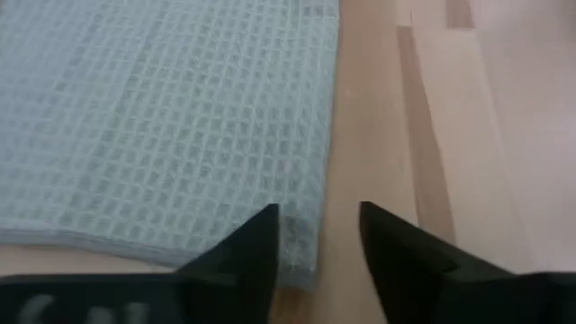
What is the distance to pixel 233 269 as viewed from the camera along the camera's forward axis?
60 mm

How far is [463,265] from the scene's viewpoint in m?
0.060

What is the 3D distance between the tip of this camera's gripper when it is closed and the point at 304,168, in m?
0.027

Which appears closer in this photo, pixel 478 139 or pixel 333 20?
pixel 478 139

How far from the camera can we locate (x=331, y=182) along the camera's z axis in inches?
5.00

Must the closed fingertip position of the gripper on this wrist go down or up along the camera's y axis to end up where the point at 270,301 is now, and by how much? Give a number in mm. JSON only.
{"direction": "down", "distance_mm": 22}

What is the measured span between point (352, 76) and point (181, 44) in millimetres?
93

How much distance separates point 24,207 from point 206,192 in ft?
0.250

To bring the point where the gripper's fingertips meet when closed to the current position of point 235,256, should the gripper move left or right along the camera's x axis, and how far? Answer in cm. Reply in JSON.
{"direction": "left", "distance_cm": 2.2}

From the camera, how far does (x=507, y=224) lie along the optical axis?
120 mm

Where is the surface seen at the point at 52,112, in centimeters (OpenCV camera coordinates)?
(-11.6, -2.6, 14.0)

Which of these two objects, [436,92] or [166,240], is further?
[436,92]

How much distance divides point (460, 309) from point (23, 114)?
189 millimetres

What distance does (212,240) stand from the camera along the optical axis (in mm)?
117

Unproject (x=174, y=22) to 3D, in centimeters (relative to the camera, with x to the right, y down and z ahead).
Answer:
(-6.6, -8.0, 16.3)

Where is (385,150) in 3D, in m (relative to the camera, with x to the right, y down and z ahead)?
(0.043, -0.006, 0.133)

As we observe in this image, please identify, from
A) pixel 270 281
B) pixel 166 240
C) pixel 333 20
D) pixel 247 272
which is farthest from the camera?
pixel 333 20

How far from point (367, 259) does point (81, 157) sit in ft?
0.427

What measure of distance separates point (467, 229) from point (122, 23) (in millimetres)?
204

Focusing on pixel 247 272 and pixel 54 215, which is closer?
pixel 247 272

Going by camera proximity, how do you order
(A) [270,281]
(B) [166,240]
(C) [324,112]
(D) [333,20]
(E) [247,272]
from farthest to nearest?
(D) [333,20] > (C) [324,112] > (B) [166,240] > (A) [270,281] > (E) [247,272]

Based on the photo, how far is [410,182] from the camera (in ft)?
0.418

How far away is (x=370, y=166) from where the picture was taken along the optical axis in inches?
5.12

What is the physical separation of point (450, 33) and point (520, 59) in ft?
0.127

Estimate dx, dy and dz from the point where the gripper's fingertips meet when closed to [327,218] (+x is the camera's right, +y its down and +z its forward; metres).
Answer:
(0.005, 0.003, 0.012)

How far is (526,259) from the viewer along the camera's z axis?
115mm

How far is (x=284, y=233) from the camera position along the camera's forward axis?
0.117 metres
